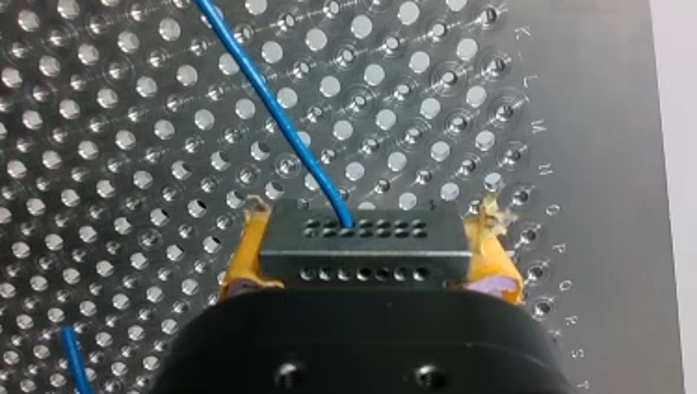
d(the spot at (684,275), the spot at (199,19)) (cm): 25
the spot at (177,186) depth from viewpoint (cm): 27
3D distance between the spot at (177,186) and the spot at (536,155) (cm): 17
